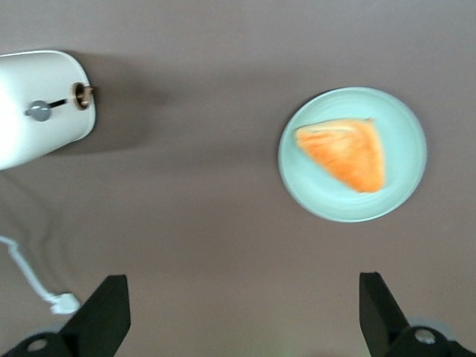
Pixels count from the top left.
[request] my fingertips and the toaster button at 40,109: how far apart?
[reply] About 394mm from the toaster button at 40,109.
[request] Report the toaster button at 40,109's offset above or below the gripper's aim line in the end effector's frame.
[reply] Move 47mm up.
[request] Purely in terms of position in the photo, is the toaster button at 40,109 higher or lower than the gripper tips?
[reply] The toaster button at 40,109 is higher in the photo.
